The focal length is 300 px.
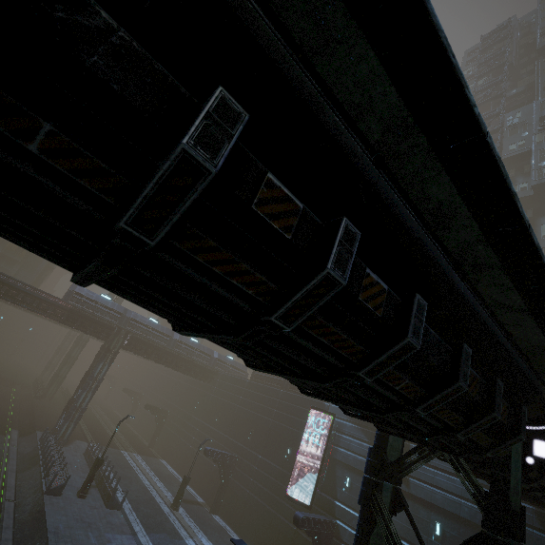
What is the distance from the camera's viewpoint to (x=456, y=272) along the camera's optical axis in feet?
12.4

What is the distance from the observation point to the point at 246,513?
25.5 meters

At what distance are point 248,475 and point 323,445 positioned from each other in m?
8.86

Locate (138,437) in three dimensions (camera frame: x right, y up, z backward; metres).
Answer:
(-19.68, -24.21, -44.50)

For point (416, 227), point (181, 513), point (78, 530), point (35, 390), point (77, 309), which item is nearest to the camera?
point (416, 227)

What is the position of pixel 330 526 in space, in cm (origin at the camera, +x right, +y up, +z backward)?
(378, -1657, -1953)

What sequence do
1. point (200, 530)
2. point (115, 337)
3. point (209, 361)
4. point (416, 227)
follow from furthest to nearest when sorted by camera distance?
point (209, 361), point (115, 337), point (200, 530), point (416, 227)

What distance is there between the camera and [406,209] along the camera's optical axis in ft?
9.91

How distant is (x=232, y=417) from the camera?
33.3m

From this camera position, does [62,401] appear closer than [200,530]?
No

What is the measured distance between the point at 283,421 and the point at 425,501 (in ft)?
42.5

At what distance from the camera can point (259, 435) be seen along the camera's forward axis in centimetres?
2913

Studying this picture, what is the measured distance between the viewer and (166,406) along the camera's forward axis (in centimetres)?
4459

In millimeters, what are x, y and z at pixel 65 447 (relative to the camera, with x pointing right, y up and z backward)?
(-20003, -16926, -29318)

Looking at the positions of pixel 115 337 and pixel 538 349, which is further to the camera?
pixel 115 337

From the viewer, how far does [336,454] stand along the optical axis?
22.4m

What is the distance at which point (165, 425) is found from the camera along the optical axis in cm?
4237

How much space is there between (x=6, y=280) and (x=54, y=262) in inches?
1281

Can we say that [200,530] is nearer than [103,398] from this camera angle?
Yes

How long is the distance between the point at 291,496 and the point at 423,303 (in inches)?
1029

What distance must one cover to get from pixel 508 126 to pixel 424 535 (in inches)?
1904

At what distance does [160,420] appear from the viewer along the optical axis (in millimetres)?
42105

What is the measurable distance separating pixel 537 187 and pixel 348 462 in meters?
36.5
